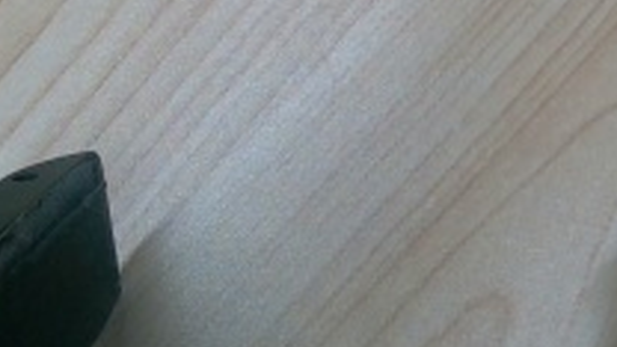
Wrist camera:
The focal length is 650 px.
How far off is the point at (x=372, y=209) from whoever took this picture?
A: 50 mm
B: 102 mm
C: 25 mm
D: 208 mm
B
Distance of the point at (x=576, y=203) from the lens?
A: 100 mm
B: 60 mm
A
Need depth of the point at (x=197, y=179) from the camera.
A: 438 mm
B: 216 mm
C: 888 mm
D: 107 mm
D
Depth reading at the point at (x=84, y=57)?
A: 391 mm
B: 119 mm
C: 215 mm
B
From the point at (x=372, y=209), how far is the point at (x=84, y=57)?
A: 59 mm
B: 7 mm
C: 29 mm
D: 15 mm
A
The point at (x=4, y=191) or the point at (x=597, y=120), farther from camera?
A: the point at (x=597, y=120)
B: the point at (x=4, y=191)
A
